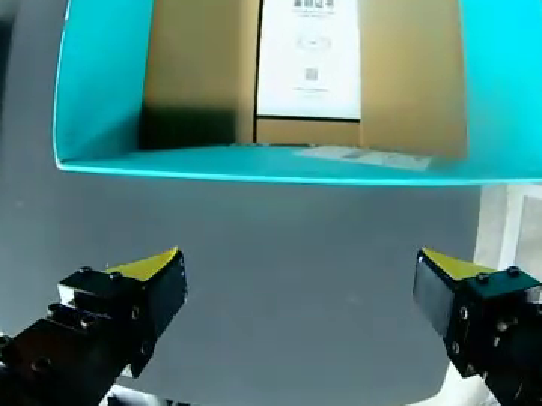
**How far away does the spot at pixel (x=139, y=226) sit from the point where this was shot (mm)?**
about 381 mm

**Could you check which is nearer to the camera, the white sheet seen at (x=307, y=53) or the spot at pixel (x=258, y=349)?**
the white sheet seen at (x=307, y=53)

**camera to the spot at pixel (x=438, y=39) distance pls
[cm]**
about 30 cm

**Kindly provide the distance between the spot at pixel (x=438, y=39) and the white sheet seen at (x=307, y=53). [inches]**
about 6 in

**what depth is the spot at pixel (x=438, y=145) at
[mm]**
about 323 mm

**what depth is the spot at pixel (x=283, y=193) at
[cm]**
about 36 cm

